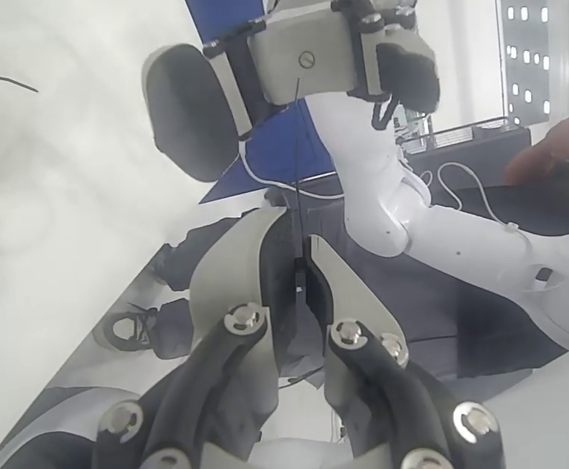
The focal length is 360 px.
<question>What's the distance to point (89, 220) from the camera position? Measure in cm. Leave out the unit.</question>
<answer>33.5</answer>
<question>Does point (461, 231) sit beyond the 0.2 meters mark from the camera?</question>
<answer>yep</answer>
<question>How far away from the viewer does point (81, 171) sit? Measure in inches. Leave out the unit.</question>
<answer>13.3</answer>
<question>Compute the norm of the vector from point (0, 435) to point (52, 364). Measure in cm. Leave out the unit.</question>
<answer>5.7</answer>
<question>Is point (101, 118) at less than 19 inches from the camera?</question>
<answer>yep</answer>
